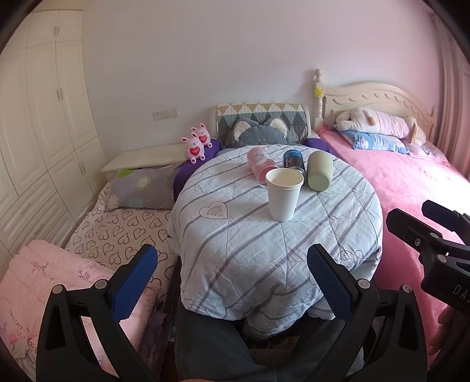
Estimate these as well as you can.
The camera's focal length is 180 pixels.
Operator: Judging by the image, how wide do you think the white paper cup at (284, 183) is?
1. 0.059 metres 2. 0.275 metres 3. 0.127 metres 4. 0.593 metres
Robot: 1
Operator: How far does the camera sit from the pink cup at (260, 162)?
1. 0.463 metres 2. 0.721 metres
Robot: 1
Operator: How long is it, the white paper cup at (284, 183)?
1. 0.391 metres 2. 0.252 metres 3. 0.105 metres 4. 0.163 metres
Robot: 3
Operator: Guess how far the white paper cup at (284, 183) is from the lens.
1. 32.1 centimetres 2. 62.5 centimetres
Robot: 1
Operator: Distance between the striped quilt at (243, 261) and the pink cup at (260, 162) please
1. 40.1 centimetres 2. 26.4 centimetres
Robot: 2
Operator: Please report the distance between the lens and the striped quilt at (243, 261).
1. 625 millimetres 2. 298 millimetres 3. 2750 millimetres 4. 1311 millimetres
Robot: 2
